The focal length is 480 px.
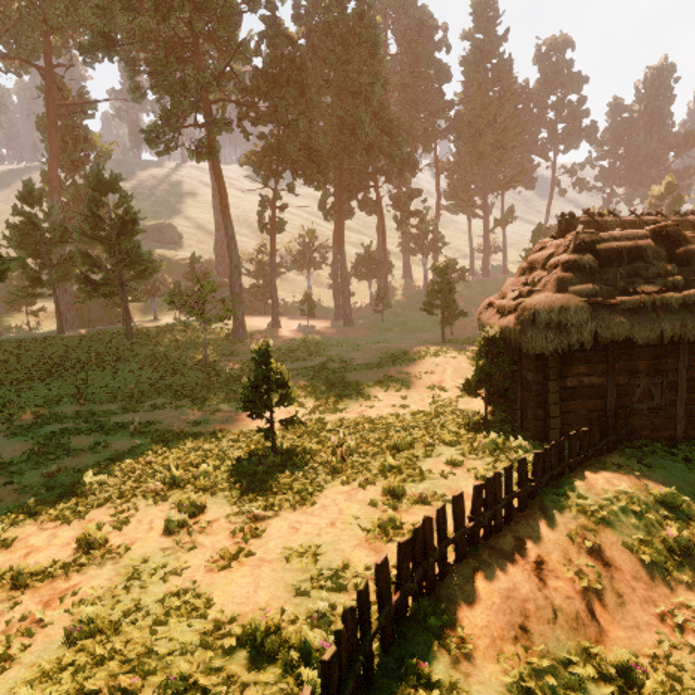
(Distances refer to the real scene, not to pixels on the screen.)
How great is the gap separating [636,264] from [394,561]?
1197cm

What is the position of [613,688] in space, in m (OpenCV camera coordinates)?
(3.87, 4.99, 6.87)

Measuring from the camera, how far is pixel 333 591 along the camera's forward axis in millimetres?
7470

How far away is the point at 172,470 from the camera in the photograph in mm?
13546

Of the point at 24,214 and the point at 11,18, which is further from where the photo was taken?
the point at 11,18

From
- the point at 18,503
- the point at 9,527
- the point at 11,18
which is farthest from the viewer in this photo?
the point at 11,18

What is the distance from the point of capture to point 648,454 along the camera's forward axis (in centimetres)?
1341

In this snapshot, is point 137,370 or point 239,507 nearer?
point 239,507

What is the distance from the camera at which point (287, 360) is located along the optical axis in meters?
31.7

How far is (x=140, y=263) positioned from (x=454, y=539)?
30.1 metres

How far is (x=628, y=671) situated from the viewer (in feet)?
22.9

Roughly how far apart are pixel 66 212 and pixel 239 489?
48.1 metres

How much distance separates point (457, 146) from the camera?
64.6 m

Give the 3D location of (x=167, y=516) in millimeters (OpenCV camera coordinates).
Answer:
(-3968, 3745, 10115)

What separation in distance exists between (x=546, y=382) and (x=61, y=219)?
1448 inches

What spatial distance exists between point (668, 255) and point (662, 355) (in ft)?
10.3

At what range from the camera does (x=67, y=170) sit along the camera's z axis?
4791 centimetres

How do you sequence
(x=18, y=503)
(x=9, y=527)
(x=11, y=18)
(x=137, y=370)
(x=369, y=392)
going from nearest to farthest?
1. (x=9, y=527)
2. (x=18, y=503)
3. (x=369, y=392)
4. (x=137, y=370)
5. (x=11, y=18)

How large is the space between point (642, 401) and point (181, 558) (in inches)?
532

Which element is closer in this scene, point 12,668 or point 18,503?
point 12,668

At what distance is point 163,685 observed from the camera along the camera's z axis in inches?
216

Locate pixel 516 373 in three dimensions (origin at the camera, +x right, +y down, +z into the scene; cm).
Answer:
(595, 99, 1719)

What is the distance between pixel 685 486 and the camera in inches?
461
